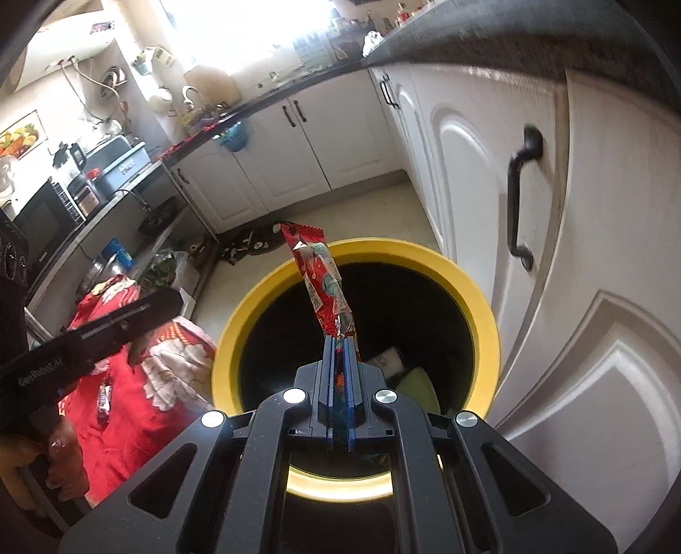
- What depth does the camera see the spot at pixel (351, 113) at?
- Around 42.9in.
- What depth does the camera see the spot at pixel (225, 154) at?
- Around 48.5in.
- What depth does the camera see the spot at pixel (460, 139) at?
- Around 10.6in.
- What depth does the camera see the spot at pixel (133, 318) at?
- Around 3.9in.
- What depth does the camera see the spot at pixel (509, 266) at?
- Around 9.5in.
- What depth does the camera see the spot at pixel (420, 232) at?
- Around 41.7in.
